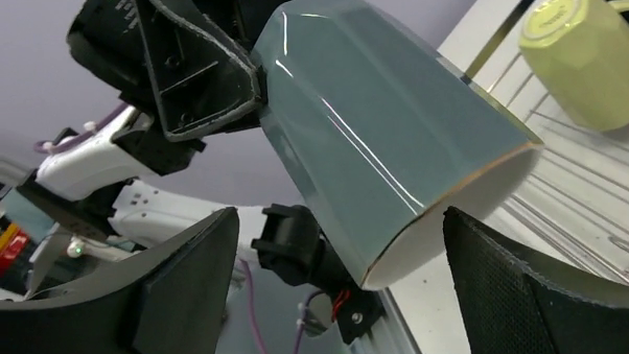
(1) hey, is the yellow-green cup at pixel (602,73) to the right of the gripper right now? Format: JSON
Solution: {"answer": true}
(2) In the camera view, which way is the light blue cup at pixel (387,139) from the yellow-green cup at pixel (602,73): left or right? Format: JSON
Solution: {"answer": "left"}
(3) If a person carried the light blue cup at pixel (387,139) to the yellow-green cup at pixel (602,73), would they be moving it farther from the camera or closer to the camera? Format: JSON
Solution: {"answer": "farther"}
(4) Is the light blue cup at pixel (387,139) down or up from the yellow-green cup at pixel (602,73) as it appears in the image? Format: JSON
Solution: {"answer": "down"}
